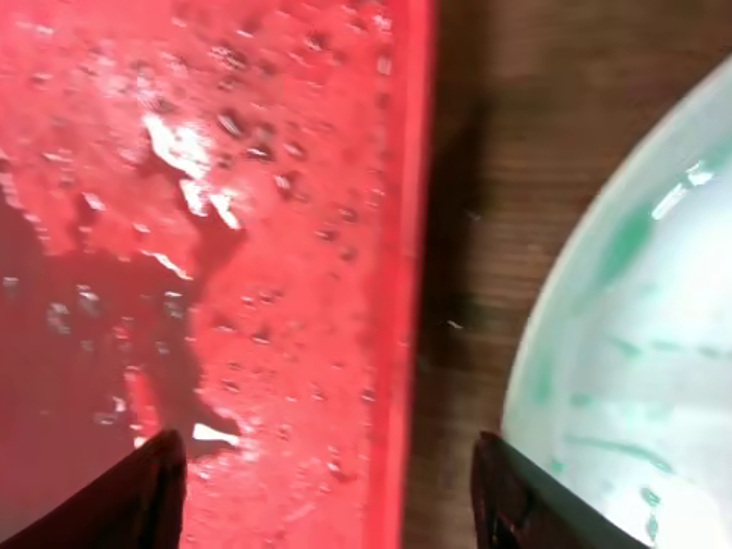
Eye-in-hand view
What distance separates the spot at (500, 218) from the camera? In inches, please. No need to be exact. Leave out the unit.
5
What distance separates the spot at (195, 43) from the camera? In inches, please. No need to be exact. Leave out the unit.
6
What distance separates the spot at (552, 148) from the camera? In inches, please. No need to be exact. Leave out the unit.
5
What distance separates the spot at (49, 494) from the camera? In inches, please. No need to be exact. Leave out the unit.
8
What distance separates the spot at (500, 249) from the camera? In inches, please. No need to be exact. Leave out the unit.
5
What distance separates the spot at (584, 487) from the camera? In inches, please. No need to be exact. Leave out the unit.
6
